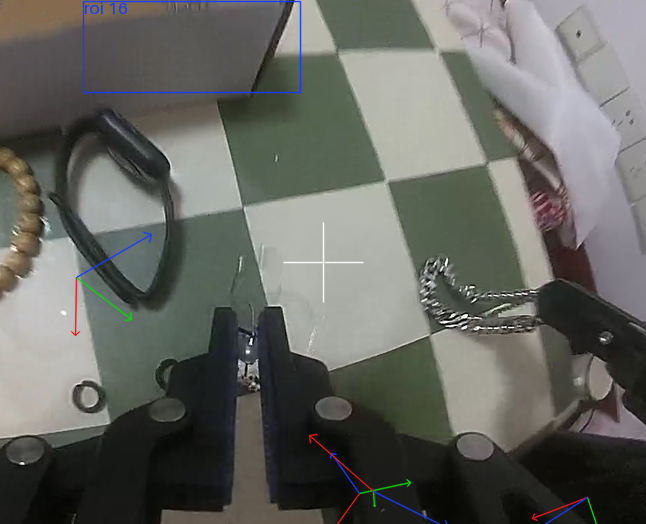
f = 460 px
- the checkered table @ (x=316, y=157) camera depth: 22.0 cm.
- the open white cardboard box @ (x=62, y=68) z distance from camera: 13.7 cm.
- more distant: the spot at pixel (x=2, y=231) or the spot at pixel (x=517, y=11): The spot at pixel (x=517, y=11).
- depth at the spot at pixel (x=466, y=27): 61.6 cm.
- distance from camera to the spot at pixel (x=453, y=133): 25.7 cm.
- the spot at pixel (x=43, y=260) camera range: 16.5 cm.
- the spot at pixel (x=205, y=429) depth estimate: 7.4 cm.
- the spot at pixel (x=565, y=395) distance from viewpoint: 25.1 cm.
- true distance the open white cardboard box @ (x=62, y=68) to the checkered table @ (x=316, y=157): 12.5 cm.
